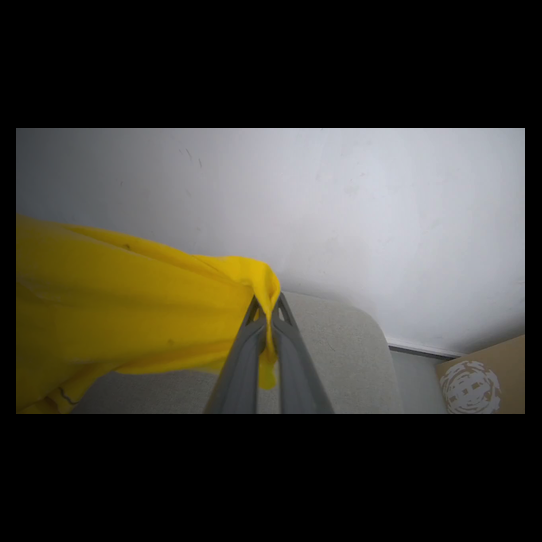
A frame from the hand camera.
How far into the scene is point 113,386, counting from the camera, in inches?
10.3 inches
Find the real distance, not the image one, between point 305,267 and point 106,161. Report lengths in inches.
18.3 inches
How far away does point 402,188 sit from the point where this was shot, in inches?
12.3 inches
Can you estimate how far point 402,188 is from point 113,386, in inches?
20.7 inches
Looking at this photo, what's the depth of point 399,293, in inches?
20.1 inches
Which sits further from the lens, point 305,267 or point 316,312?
Point 305,267
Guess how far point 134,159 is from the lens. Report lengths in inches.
13.6 inches
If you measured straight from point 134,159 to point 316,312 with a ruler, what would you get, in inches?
17.9 inches
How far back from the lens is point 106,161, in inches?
13.9 inches
